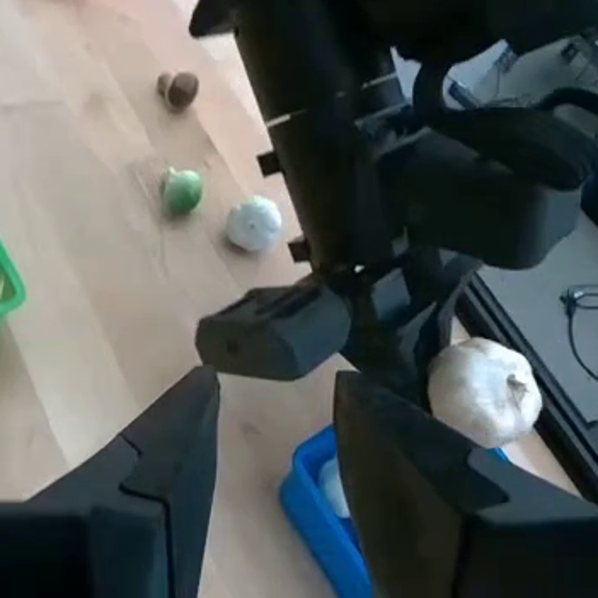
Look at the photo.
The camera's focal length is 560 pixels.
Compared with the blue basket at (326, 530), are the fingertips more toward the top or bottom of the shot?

top

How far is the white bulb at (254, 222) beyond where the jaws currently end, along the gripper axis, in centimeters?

26

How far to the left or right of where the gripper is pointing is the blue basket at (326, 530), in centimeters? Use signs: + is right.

3

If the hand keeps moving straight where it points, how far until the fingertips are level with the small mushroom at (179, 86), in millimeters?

343

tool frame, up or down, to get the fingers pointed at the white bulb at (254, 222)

down

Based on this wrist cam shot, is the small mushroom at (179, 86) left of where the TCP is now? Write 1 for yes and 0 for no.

1

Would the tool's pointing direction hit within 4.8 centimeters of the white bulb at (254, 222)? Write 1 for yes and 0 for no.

1

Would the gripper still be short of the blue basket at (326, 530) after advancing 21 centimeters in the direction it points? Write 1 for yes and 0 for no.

0

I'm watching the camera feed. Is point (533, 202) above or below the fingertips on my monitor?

above

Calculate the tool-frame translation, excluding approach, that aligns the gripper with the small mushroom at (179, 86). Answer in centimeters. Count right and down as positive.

(-5, -6)

